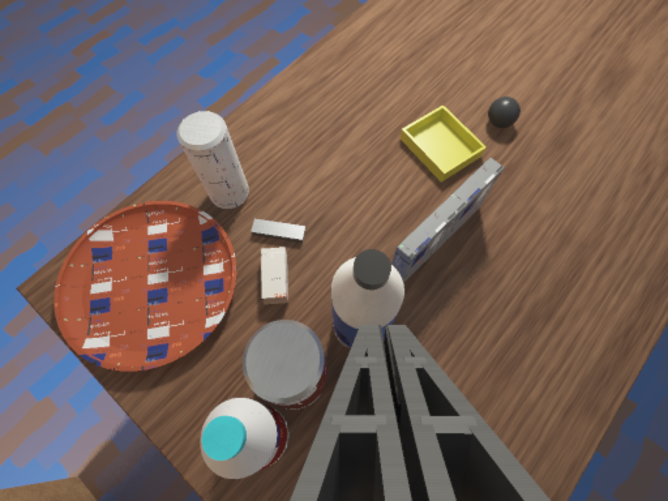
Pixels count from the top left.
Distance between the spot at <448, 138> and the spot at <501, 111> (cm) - 7.8 centimetres
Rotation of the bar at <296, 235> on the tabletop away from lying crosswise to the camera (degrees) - 10 deg
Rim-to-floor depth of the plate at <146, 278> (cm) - 1.5 centimetres
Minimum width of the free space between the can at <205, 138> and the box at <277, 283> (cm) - 8.1 centimetres
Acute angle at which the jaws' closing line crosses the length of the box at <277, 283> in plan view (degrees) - 85 deg
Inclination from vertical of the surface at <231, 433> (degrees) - 90 deg
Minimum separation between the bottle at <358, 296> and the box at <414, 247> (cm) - 3.2 centimetres
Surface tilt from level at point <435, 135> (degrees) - 0 deg
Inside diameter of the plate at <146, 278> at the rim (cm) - 20.6 centimetres
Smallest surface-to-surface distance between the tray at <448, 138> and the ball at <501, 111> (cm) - 4.0 centimetres
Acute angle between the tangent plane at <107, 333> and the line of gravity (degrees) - 90 deg
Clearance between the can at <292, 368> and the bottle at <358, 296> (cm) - 2.6 centimetres
